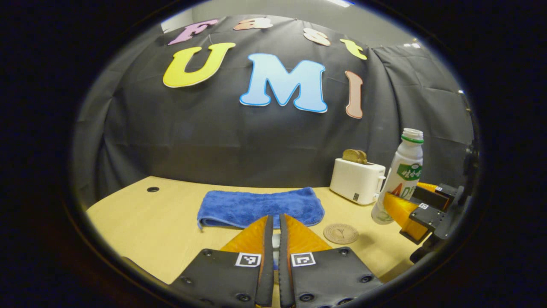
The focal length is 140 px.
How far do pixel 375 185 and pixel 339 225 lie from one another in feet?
0.775

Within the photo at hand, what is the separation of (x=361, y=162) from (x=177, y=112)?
84.5 cm

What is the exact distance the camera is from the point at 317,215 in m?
0.353

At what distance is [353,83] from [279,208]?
0.852m

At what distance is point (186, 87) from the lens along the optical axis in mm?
456

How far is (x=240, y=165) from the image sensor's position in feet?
1.952

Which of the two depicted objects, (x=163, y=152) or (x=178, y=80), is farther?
(x=163, y=152)

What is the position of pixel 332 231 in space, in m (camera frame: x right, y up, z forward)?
(0.143, -0.216, 0.285)

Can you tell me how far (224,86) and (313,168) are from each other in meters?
0.606

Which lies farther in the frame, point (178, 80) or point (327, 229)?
point (178, 80)

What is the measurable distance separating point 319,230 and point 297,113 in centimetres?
53.0

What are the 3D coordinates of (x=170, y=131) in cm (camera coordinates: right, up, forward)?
(-49.2, 13.6, 48.4)

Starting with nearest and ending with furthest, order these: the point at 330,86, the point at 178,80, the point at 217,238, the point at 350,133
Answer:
the point at 217,238, the point at 178,80, the point at 330,86, the point at 350,133

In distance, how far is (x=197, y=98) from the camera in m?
0.490

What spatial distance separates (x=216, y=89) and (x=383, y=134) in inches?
37.99

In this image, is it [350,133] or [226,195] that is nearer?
[226,195]

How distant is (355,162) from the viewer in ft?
1.680

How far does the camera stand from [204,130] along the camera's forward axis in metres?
0.531

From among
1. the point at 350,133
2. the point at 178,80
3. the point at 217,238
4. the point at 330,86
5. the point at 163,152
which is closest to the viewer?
the point at 217,238

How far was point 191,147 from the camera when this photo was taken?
53.3cm

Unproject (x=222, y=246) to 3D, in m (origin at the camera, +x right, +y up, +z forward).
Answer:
(-0.116, -0.215, 0.215)

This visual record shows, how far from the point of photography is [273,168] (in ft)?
2.047

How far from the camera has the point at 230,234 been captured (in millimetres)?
270
